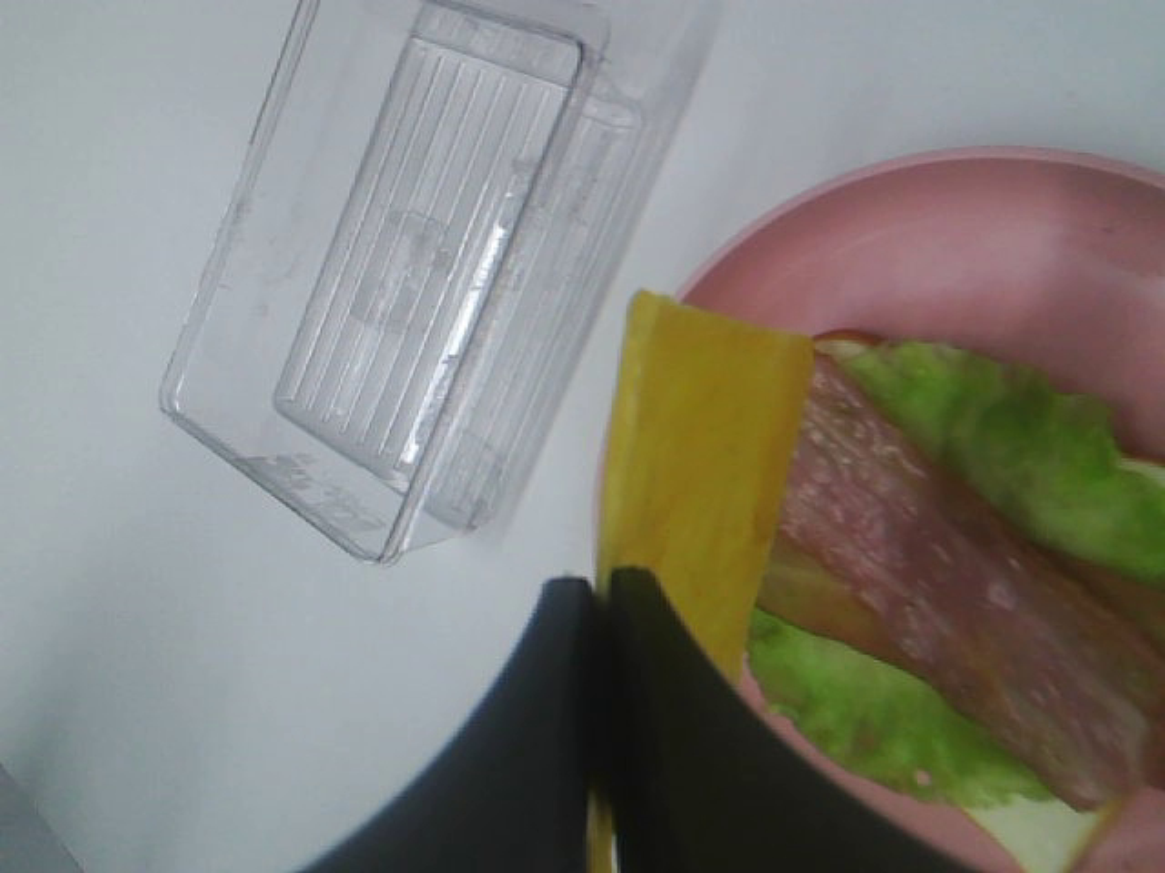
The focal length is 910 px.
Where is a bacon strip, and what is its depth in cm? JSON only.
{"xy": [985, 619], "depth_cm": 22.8}
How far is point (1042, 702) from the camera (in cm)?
21.9
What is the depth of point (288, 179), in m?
0.379
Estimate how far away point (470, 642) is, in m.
0.340
